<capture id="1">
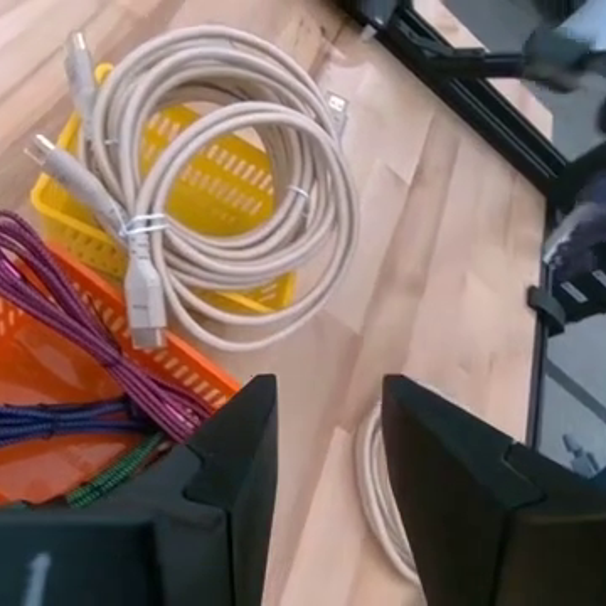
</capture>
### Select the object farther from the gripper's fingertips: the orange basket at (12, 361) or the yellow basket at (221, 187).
yellow basket

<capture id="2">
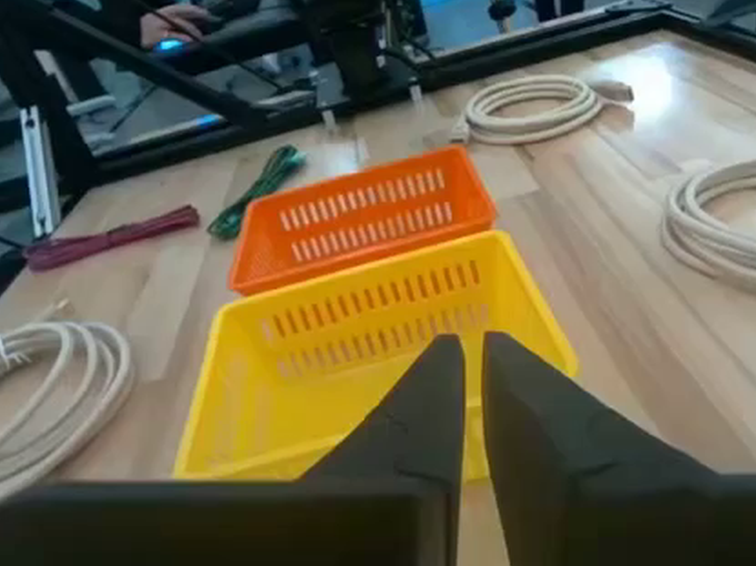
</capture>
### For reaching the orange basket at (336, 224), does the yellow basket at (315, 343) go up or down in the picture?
up

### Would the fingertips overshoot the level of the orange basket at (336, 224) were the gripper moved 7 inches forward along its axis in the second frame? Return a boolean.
False

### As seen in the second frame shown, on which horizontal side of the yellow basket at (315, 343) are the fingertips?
right

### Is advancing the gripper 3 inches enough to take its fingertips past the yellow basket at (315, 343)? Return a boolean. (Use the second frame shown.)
False

